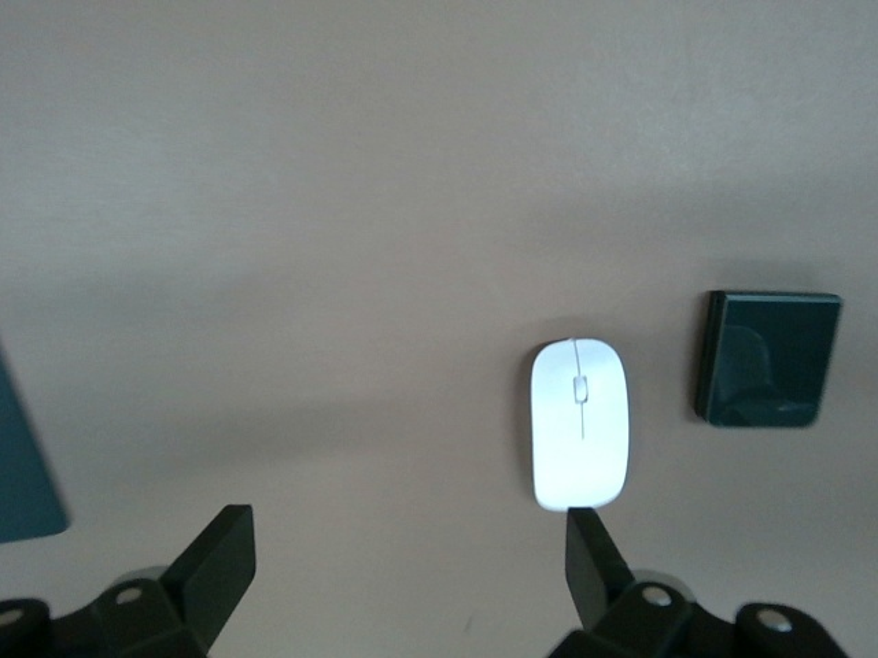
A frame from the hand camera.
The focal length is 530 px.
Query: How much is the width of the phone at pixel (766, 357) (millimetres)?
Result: 77 millimetres.
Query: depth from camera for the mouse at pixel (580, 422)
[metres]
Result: 0.310 metres.
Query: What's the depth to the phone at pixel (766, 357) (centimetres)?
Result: 31.7 centimetres.
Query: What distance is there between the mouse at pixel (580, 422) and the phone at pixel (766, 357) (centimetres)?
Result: 12.0 centimetres.
